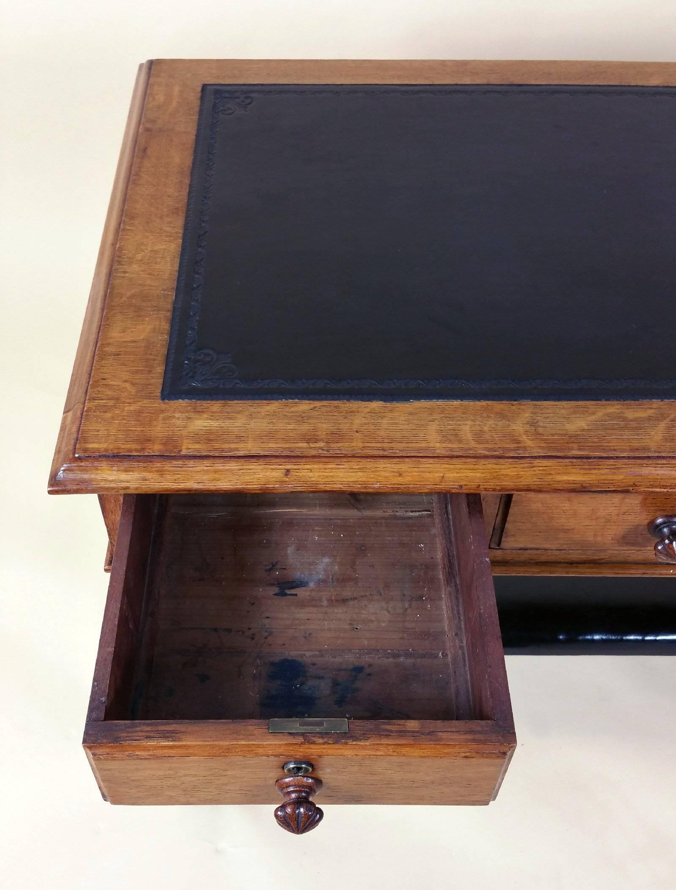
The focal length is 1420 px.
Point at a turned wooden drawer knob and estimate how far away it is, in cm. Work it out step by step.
Pixel: (298, 798)
Edges: (298, 760), (298, 833)
Size in the image = 833 - 760 = 73 px
Physical size ≈ 5.5 cm
Distance from the camera = focal length * physical size / size in the image = 1420 * 5.5 / 73 = 107.0 cm
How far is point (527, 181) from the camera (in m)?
1.336
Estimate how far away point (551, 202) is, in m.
1.314
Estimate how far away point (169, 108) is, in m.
1.411
